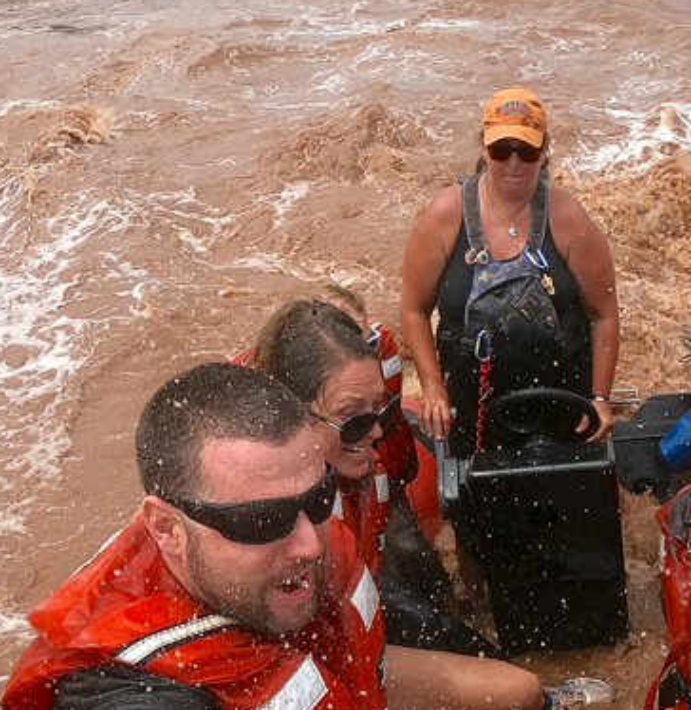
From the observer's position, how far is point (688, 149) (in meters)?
9.90

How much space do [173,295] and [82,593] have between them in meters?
5.74

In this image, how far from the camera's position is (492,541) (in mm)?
3751

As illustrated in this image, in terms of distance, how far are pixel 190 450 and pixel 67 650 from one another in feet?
1.41

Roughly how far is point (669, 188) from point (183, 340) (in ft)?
12.5

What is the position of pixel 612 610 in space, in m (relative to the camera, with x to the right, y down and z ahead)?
(0.89, 0.85, 3.94)

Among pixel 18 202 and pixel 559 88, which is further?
pixel 559 88

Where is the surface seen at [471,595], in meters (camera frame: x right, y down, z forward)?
(0.46, 0.88, 4.39)

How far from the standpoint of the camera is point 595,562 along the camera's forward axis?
3808mm

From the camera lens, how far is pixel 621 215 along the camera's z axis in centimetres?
859

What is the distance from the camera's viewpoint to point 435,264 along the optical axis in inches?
166

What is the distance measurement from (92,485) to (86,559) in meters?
0.61

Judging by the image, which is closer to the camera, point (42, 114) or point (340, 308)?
point (340, 308)

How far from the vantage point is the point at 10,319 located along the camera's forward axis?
7890mm

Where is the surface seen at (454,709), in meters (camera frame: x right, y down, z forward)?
(0.30, 0.98, 3.28)

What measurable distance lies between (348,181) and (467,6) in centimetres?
1118

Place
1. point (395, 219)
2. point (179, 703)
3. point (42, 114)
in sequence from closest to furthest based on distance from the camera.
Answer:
point (179, 703) → point (395, 219) → point (42, 114)

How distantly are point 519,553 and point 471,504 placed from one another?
270mm

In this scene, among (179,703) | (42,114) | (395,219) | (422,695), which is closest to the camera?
(179,703)

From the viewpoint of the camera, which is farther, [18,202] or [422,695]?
[18,202]

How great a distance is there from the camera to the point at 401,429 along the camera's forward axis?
3.88 metres

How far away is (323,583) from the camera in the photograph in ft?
8.09

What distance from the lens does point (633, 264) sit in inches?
308
